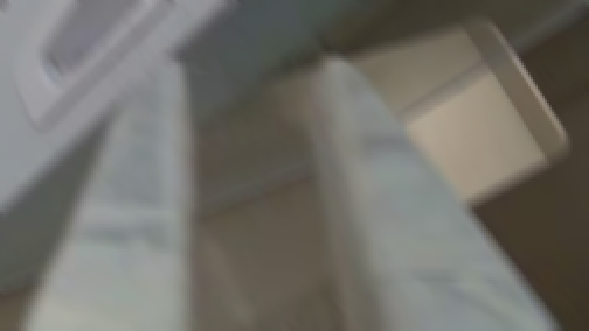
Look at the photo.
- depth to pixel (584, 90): 82.0 inches.
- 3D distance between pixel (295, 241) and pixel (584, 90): 69.5 inches.
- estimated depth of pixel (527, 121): 33.5 inches.
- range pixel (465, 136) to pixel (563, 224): 60.8 inches.
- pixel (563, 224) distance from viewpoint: 86.6 inches.
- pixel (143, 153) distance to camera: 4.1 inches.
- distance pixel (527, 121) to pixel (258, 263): 18.8 inches.
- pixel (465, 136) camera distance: 30.5 inches.
